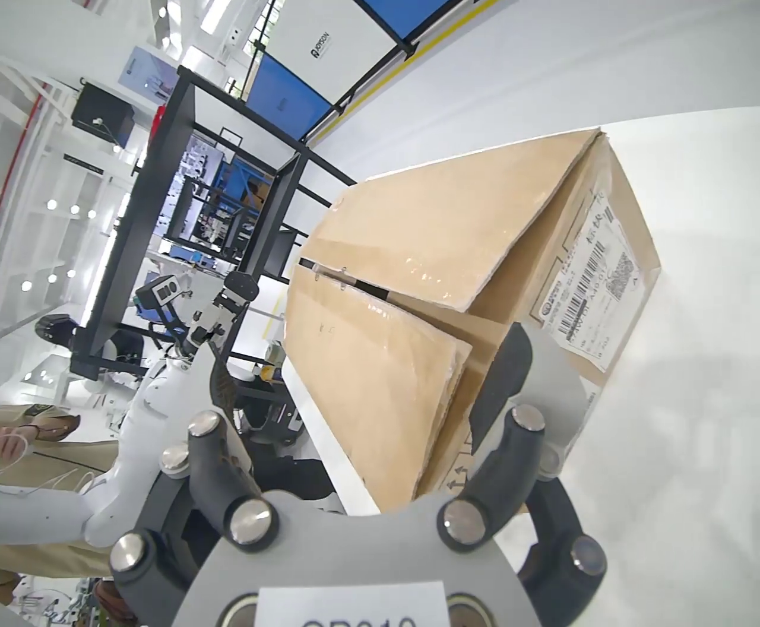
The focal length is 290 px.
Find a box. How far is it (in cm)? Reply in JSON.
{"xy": [428, 260], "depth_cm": 18.3}
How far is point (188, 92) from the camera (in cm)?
65.1
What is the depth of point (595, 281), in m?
0.17
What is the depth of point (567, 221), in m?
0.14
